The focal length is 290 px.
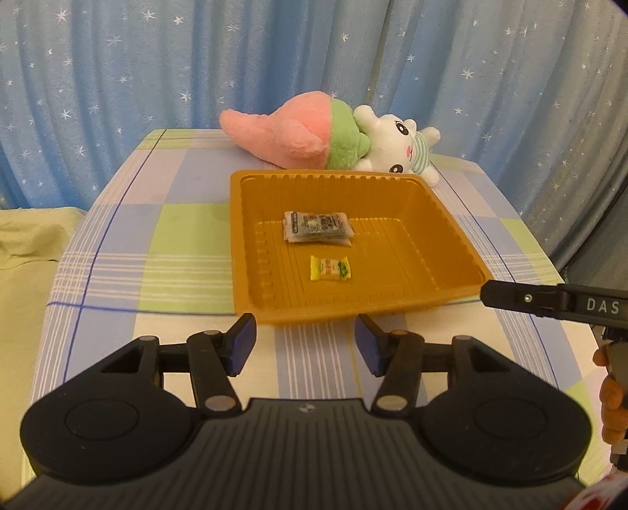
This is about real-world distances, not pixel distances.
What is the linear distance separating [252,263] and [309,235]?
89mm

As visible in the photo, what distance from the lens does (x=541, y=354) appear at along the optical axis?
0.290m

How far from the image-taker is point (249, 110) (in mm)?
615

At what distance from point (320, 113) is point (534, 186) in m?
0.789

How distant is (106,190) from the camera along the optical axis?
0.391 meters

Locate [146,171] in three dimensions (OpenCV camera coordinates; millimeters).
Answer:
(-274, -133, 437)

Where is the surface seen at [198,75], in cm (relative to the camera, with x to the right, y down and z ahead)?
(-23.5, -37.4, 52.2)

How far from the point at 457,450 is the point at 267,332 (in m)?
0.256

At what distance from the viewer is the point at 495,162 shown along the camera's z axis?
0.787 metres

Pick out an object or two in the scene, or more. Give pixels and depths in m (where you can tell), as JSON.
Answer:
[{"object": "clear dark-printed packet", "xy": [317, 226]}, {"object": "small yellow candy", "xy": [331, 268], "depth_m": 0.329}, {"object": "orange ribbed plastic tray", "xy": [251, 243]}]

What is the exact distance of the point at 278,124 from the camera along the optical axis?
1.328ft

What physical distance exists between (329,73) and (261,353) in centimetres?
52.5

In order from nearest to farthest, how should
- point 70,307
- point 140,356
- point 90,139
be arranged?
point 140,356, point 70,307, point 90,139

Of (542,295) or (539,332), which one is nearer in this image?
(542,295)

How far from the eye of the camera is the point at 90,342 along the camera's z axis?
0.234 meters

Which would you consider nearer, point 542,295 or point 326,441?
point 326,441

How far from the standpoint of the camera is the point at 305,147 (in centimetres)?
36.3

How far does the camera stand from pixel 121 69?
0.467m
